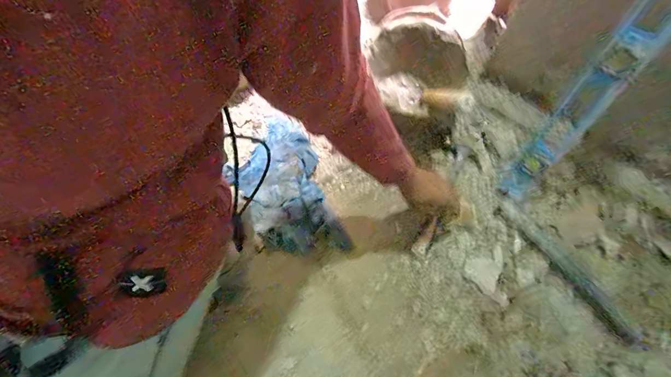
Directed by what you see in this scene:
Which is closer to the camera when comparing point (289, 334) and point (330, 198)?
point (289, 334)

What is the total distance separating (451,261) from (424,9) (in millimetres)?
570

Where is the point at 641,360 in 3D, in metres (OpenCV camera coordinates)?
(0.572, 0.321, 0.624)

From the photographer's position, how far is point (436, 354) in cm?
62.4

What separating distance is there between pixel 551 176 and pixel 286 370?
72.1 centimetres

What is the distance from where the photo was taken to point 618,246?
0.701 metres

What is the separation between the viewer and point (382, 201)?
0.753 meters

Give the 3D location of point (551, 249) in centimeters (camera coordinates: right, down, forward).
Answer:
(44.2, 12.6, 68.4)

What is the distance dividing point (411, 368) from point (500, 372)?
16.5 centimetres

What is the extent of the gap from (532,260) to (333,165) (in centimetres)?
46.9

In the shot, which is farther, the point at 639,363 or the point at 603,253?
the point at 603,253

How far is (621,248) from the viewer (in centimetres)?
70.6

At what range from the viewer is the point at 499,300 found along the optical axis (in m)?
0.664

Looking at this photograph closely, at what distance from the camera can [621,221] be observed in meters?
0.757

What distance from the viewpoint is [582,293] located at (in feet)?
2.154

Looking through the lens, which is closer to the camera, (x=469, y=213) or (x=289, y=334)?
(x=289, y=334)

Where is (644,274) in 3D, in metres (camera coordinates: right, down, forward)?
(0.619, 0.172, 0.669)

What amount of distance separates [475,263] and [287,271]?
0.389 meters

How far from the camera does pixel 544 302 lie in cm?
66.1

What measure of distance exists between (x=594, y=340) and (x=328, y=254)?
0.535 m

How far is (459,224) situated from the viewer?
0.718 meters
